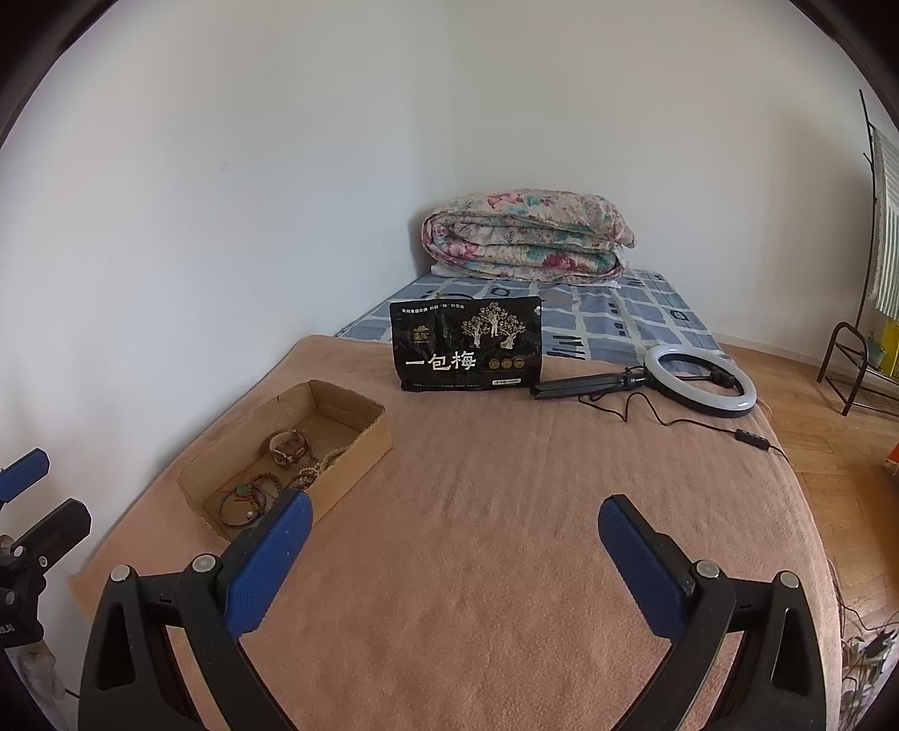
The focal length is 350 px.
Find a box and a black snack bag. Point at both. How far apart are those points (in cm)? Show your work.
Box: at (335, 417), depth ≈ 50.2 cm
Black snack bag: at (448, 343), depth ≈ 54.0 cm
Gap in the image plane ≈ 20.4 cm
Depth gap = 54.0 − 50.2 = 3.8 cm
Total distance = √(gap in the image plane² + depth gap²) = √(20.4² + 3.8²) = 20.8 cm
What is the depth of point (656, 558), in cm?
7.0
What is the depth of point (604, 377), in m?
0.533
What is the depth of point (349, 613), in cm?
26.3
